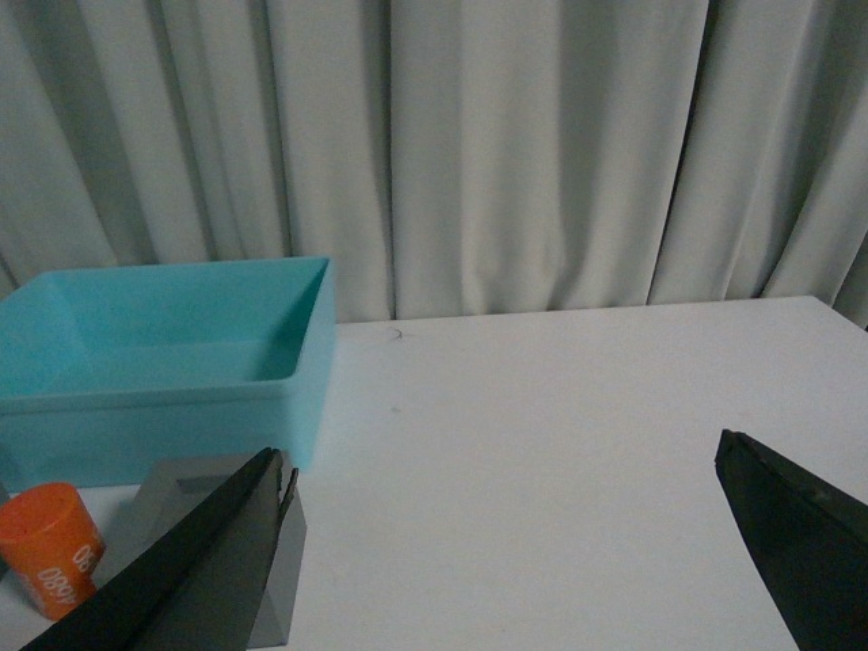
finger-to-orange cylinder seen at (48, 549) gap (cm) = 34
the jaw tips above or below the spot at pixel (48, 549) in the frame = above
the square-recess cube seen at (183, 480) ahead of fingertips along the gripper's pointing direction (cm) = 18
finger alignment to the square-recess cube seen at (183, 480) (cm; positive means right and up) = [-17, -19]
